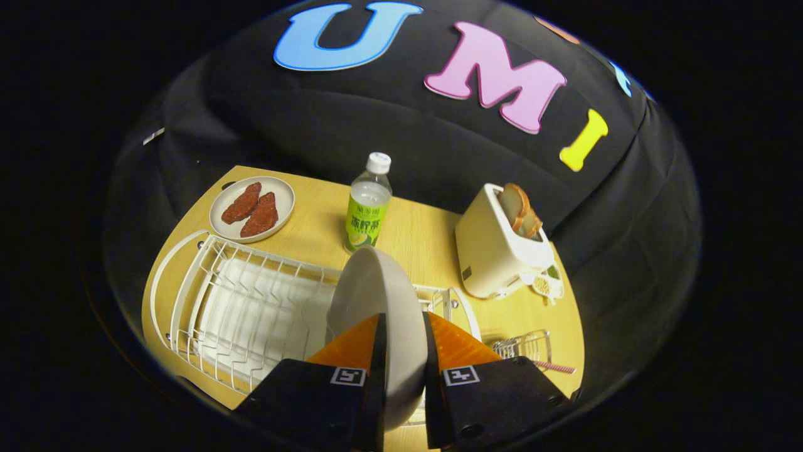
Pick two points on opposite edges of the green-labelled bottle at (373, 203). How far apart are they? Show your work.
Actual span ≈ 5.4 cm
Opposite edges: (349, 200), (388, 206)
Span in pixels = sqrt((388 - 349)^2 + (206 - 200)^2) = 39 px
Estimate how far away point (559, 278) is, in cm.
47.0
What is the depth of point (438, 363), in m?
0.078
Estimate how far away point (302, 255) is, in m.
0.313
